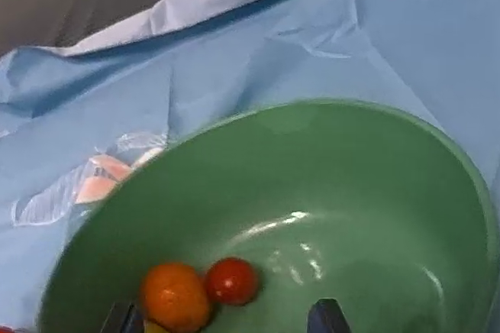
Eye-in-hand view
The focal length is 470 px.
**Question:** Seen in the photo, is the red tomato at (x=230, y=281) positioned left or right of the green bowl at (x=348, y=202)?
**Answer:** left

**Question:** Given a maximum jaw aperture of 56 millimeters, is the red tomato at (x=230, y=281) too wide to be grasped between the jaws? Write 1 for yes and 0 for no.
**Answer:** 0

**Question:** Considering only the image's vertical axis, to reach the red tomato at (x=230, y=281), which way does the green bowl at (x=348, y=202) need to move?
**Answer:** down

